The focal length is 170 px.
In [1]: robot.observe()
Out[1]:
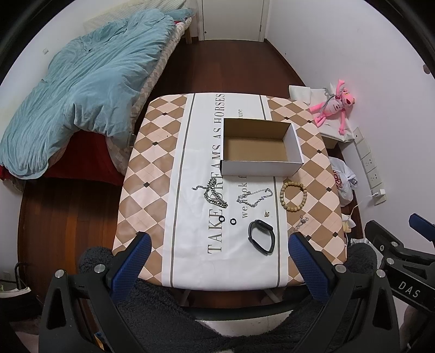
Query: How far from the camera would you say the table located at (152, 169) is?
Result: 39.3 cm
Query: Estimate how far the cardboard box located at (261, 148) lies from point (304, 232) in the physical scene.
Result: 23.5 cm
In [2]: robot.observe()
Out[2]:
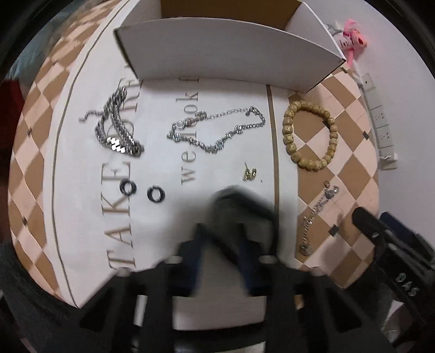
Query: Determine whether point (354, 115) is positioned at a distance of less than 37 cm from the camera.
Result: yes
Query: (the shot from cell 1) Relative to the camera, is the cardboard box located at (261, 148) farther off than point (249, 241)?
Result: yes
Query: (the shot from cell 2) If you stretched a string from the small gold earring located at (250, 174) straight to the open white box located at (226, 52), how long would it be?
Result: 10.2 cm
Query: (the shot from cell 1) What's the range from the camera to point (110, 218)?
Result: 77.3 cm
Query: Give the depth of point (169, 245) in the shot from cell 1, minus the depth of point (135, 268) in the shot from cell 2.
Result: 20.6 cm
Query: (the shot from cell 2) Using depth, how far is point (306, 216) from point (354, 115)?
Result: 16.4 cm
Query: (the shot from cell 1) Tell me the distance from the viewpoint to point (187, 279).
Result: 29.8 cm
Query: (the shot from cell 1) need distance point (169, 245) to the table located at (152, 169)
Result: 19.2 cm
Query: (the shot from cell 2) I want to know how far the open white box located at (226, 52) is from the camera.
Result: 9.8 cm
